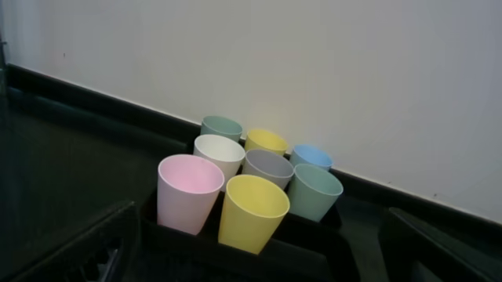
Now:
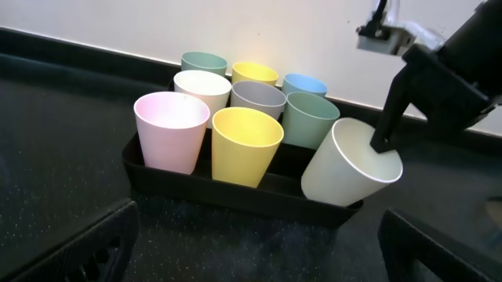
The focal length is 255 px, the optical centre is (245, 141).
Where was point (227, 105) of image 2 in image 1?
[239, 171]
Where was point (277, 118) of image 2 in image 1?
[284, 188]
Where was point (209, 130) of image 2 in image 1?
[222, 194]
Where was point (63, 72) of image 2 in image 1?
[94, 119]
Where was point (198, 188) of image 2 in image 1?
[204, 251]
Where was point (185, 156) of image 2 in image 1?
[196, 218]
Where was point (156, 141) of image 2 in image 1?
[173, 202]
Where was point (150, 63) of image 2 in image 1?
[172, 120]
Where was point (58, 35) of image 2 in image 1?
[96, 88]
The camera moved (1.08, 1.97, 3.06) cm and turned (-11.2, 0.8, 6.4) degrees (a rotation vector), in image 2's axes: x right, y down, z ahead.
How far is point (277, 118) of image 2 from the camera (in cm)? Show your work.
Match in image 1: (284, 188)
Lens distortion: small
Without the rotation = (284, 188) rotated by (11.2, -0.8, -6.4) degrees = (282, 133)
Parallax in y = 133 - 118 = 15 px
Pixels from centre = 133 - 141 = -8 px
Depth = (focal length * move down - pixels from centre * move ahead) / parallax = (255 * 1.97 - (-8) * 3.06) / 15 = (502.35 - (-24.48)) / 15 = 526.83 / 15 = 35.1 cm
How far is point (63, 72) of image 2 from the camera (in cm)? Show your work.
Match in image 1: (94, 119)
Lens distortion: small
Without the rotation = (94, 119) rotated by (11.2, -0.8, -6.4) degrees = (80, 85)
Parallax in x = 80 - 63 = 17 px
Pixels from centre = 80 - 245 = -165 px
Depth = (focal length * move right - pixels from centre * move ahead) / parallax = (255 * 1.08 - (-165) * 3.06) / 17 = (275.4 - (-504.9)) / 17 = 780.3 / 17 = 45.9 cm
